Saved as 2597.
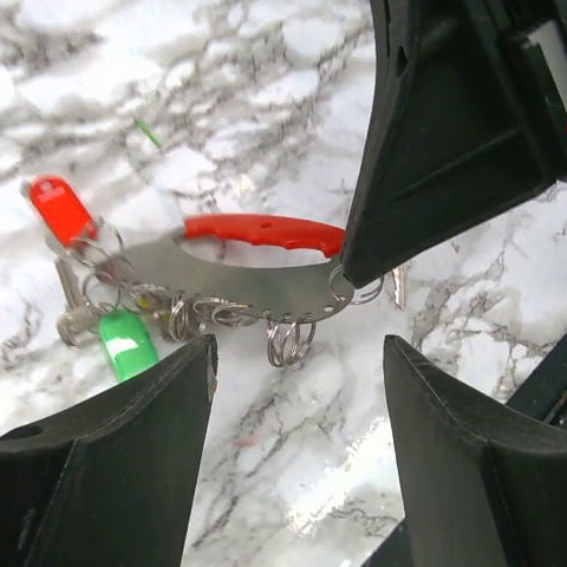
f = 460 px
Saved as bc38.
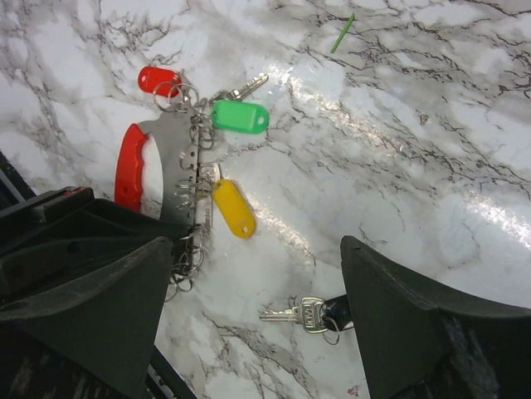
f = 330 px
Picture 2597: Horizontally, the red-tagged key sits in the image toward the left.
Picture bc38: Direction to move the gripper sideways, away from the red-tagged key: right.
